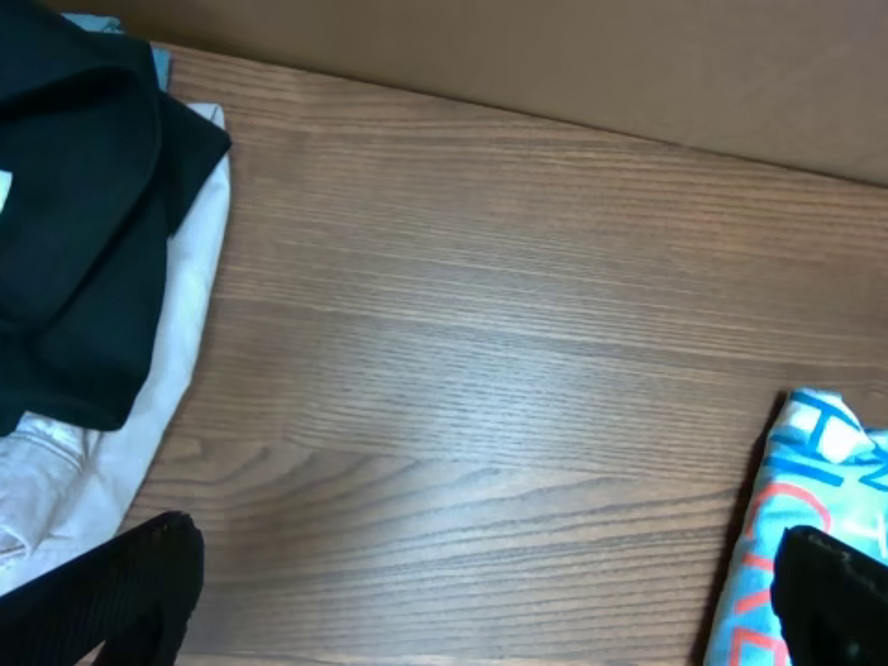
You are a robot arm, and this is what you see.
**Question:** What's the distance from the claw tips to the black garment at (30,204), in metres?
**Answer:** 0.260 m.

